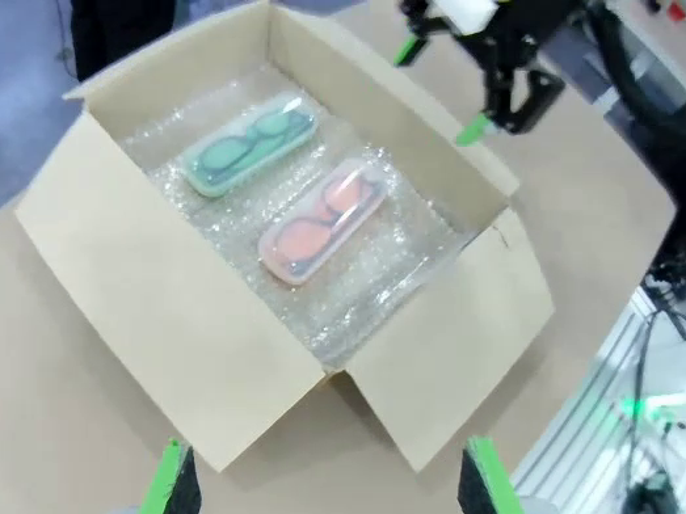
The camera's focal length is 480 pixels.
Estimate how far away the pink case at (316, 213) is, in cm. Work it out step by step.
True size ≈ 6.6 cm
Opposite edges: (301, 197), (343, 241)
Size in pixels = √((343 - 301)² + (241 - 197)²) = 61 px
Depth = focal length × true size / size in pixels = 480 × 6.6 / 61 = 51.9 cm
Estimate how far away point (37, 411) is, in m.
0.40
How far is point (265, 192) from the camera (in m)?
0.50
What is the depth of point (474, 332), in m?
0.42
